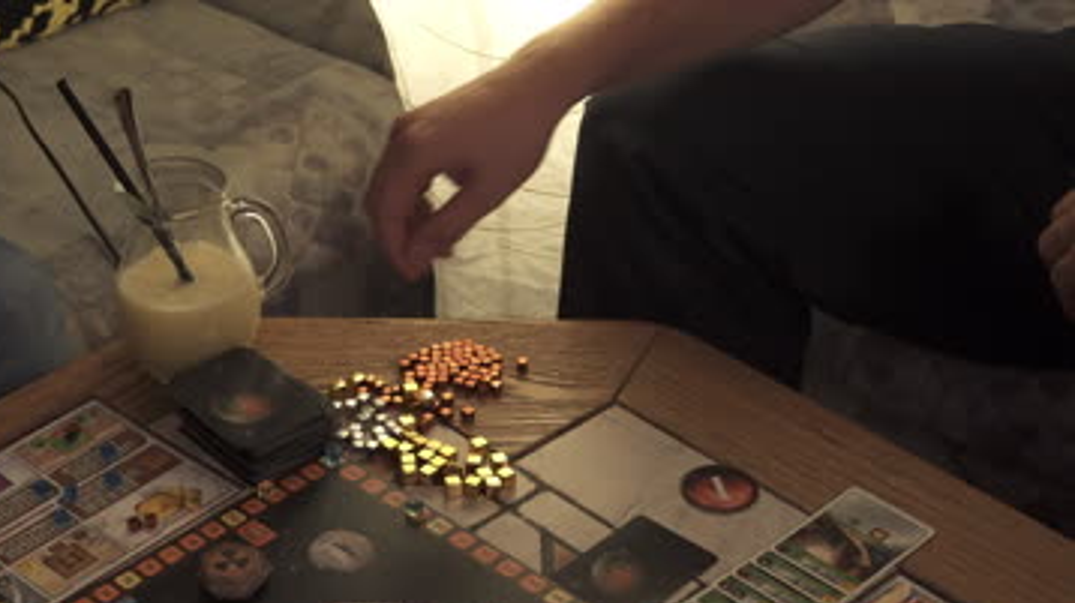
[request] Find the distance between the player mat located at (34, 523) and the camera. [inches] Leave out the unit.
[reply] 50.8
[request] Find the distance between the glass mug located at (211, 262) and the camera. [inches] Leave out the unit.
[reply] 53.7
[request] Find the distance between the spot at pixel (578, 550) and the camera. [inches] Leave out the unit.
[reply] 49.5
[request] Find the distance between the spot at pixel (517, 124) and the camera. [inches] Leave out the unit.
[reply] 56.1
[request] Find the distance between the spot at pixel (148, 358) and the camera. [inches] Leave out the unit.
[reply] 54.1
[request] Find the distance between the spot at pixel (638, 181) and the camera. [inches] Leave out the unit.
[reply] 61.3
